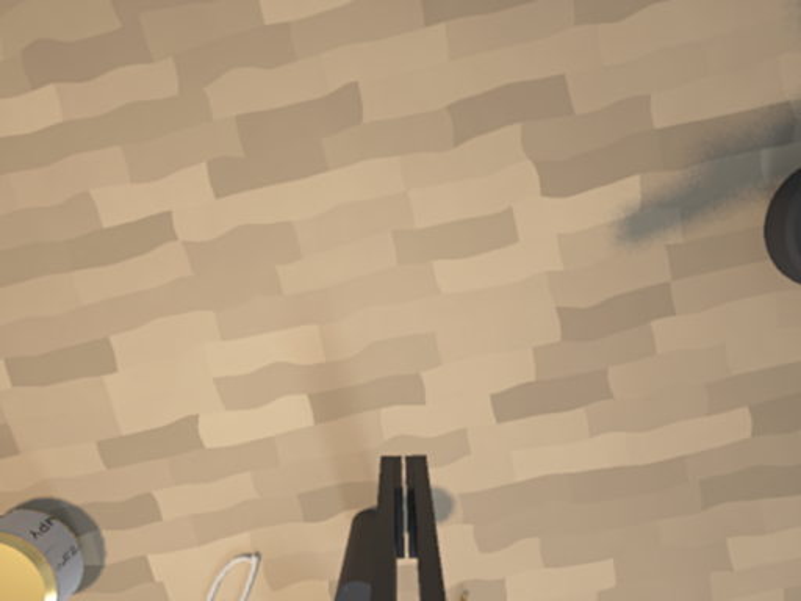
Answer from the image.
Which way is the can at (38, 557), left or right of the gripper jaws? left
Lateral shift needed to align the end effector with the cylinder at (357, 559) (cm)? 2.8 left
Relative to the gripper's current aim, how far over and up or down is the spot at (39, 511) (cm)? 28.6 left; 14.6 down
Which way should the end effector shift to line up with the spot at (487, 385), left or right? right
